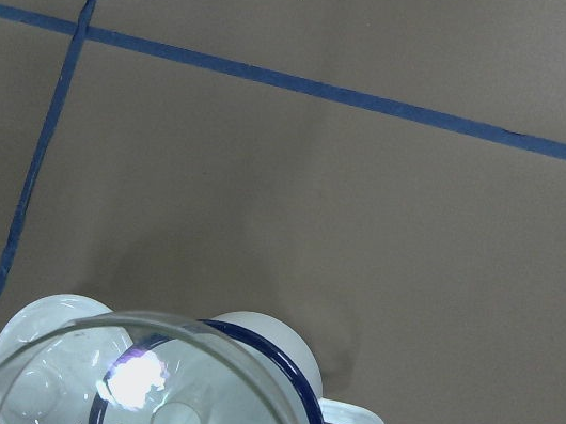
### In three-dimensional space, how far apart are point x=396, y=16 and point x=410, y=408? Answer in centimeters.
25 cm.

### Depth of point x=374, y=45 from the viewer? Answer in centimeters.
33 cm.

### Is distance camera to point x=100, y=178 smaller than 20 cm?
Nope.

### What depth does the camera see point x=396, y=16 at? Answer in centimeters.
33 cm.

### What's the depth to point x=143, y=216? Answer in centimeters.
34 cm.

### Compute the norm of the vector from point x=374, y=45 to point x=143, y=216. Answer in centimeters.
19 cm.

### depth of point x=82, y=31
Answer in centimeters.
35 cm.

